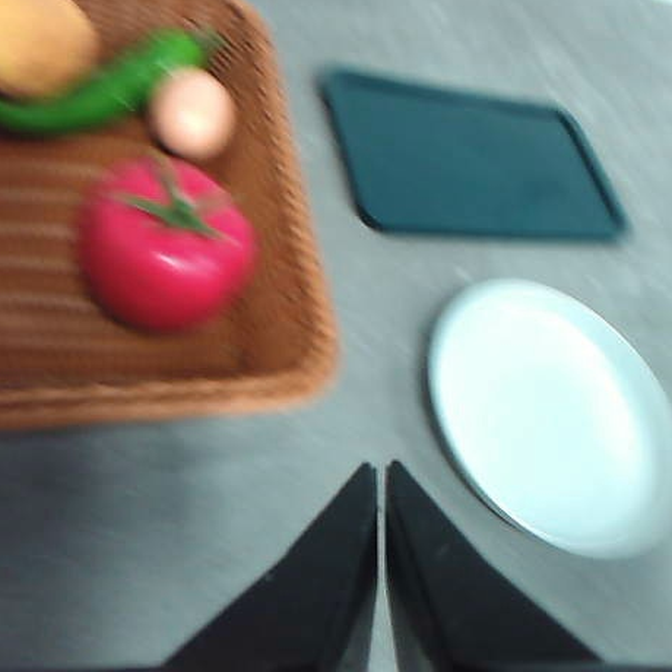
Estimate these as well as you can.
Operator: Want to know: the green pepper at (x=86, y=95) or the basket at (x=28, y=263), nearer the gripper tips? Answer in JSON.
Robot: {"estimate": "basket"}
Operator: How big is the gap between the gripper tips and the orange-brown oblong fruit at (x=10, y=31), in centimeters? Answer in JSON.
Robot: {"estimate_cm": 32.6}
